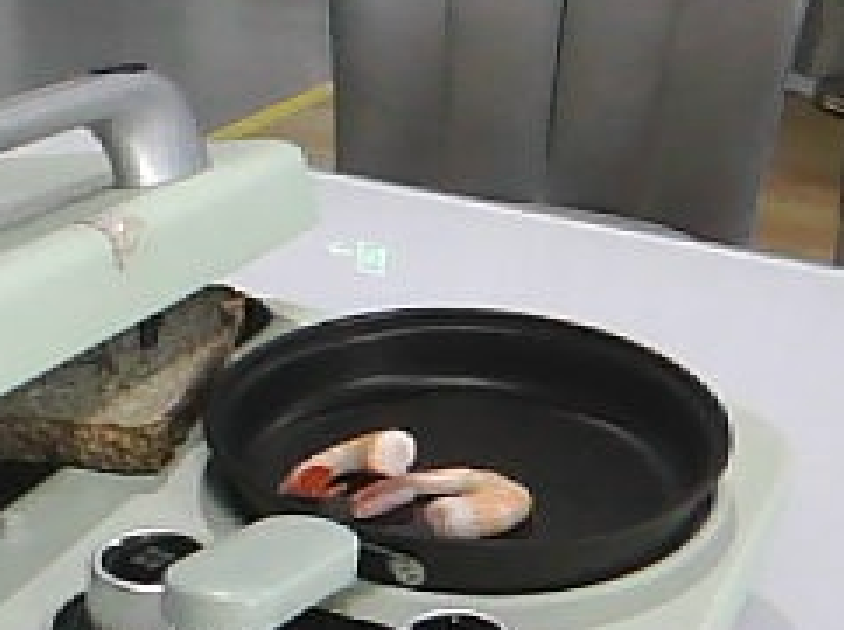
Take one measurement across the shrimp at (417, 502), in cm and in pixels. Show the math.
Real size ≈ 5.3 cm
Edge pixels: (351, 502), (530, 502)
Size in the image = 530 - 351 = 179 px
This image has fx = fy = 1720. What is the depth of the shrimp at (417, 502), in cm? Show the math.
Distance = focal length * real size / size in the image = 1720 * 5.3 / 179 = 50.9 cm
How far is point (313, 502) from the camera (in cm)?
49.6
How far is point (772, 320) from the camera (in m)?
0.843
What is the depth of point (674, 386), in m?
0.578
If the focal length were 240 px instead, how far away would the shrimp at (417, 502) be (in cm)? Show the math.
Distance = focal length * real size / size in the image = 240 * 5.3 / 179 = 7.1 cm
